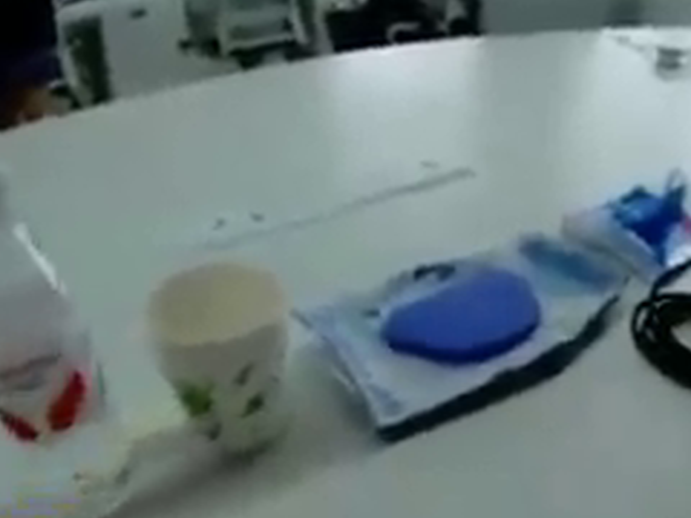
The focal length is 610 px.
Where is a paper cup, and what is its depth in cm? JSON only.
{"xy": [214, 315], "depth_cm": 30.4}
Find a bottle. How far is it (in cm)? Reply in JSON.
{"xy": [24, 329], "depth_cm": 20.4}
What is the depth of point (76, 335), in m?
0.22
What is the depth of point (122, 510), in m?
0.27
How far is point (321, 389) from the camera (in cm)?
34.8
